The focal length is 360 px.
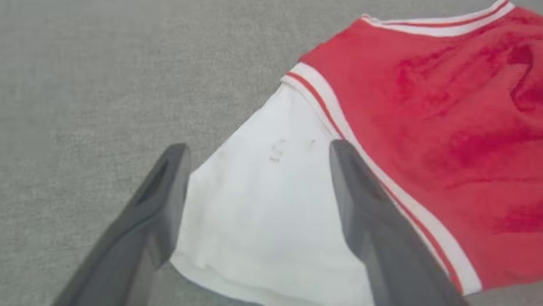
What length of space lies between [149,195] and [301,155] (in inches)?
5.20

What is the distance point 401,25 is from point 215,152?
0.17m

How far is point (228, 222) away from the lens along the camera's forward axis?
0.19 meters

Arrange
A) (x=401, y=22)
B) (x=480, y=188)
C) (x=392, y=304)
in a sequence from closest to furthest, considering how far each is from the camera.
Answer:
1. (x=392, y=304)
2. (x=480, y=188)
3. (x=401, y=22)

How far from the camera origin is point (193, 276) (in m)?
0.17

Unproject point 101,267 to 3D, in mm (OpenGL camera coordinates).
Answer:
(-31, -21, -66)

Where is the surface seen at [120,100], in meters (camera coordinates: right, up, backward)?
(-0.092, 0.032, -0.217)

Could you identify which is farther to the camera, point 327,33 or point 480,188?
point 327,33

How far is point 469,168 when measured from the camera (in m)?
0.22

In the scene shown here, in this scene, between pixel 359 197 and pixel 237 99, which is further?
pixel 237 99

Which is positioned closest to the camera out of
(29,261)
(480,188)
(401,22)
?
(29,261)

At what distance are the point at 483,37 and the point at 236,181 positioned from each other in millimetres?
220

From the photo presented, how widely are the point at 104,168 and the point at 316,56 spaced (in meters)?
0.15

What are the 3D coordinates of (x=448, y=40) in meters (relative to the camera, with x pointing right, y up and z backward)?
(0.135, 0.086, -0.264)

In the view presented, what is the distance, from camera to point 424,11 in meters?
0.31

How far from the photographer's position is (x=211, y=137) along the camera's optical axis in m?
0.21

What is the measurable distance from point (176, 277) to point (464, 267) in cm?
13.8

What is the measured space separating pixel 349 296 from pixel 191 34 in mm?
200

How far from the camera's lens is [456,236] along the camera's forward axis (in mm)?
180

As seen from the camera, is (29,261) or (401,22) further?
(401,22)

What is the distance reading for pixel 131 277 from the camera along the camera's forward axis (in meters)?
0.07

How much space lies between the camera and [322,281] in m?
0.18

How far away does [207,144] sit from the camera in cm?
20.9
